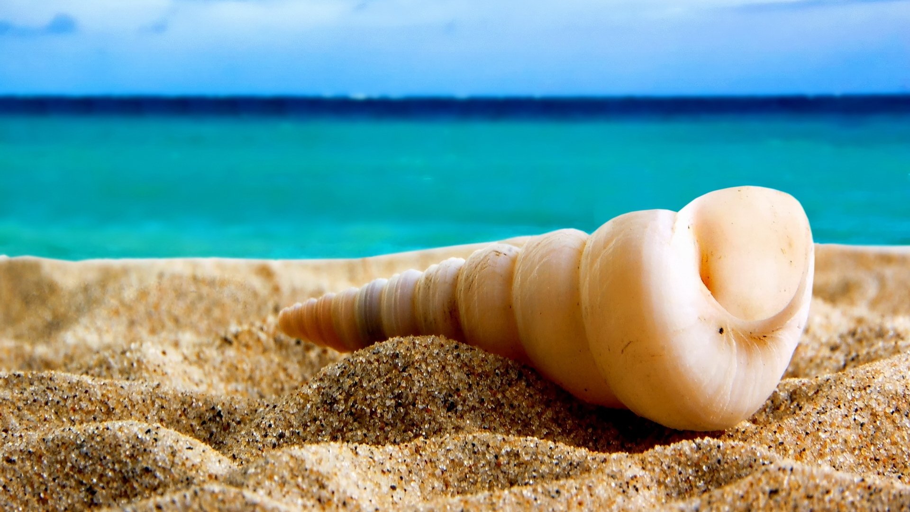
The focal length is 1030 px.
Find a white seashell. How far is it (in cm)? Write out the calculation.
Location: (617, 307)
Edges: (278, 318), (810, 296)
Apparent size = √((810 − 278)² + (318 − 296)²) = 532 px
Actual size ≈ 5.0 cm
Depth = focal length × actual size / apparent size = 1030 × 5.0 / 532 = 9.7 cm
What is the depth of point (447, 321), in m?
0.111
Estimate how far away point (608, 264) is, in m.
0.092
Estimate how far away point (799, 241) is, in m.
0.098
